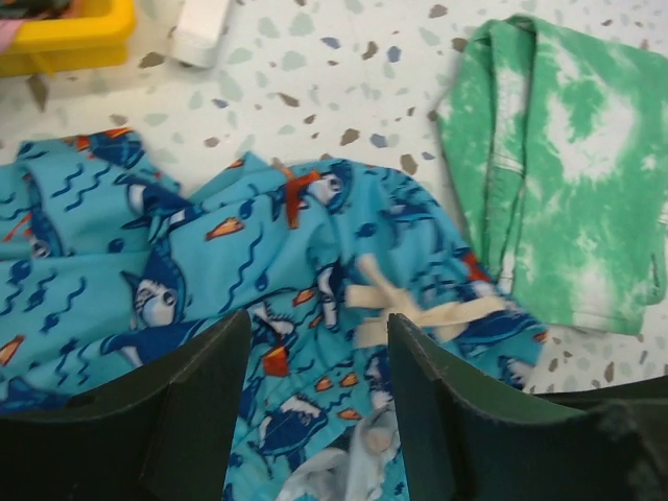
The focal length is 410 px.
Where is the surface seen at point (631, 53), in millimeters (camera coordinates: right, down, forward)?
(279, -191, 385)

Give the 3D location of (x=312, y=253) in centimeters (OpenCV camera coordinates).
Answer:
(-1.8, 0.0, 25.9)

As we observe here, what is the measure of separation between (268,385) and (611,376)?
342 mm

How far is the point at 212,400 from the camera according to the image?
10.3cm

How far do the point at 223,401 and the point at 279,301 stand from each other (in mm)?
137

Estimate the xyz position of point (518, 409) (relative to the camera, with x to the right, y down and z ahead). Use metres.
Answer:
(0.032, 0.028, 0.073)

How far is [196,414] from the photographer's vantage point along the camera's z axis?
0.092m

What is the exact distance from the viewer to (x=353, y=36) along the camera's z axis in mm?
347

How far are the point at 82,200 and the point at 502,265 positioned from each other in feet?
0.983

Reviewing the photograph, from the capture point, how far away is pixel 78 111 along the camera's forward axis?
286 mm

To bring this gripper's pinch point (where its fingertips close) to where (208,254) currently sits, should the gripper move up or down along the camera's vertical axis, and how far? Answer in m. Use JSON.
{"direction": "up", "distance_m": 0.024}

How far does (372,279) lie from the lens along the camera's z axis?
246 mm

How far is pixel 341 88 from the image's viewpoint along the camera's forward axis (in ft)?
1.119

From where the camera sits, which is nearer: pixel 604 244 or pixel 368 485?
pixel 368 485

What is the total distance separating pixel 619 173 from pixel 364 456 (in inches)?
13.36

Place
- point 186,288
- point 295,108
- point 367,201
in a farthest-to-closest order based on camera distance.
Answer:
point 295,108
point 367,201
point 186,288

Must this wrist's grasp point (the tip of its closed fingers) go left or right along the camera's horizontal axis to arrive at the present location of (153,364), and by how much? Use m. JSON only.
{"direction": "left", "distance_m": 0.035}

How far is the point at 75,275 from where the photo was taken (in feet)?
0.778

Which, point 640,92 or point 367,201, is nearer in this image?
point 367,201

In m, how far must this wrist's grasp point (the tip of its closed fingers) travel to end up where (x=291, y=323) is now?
0.109

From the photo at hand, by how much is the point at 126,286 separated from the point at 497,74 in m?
0.327

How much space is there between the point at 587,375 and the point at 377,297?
0.274 m

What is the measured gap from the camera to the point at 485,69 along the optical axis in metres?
0.350

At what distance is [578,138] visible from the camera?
35.8 centimetres

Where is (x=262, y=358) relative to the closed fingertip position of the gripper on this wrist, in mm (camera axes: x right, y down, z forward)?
(-40, 40, 103)

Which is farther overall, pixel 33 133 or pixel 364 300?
pixel 33 133

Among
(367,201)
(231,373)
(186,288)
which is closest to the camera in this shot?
(231,373)
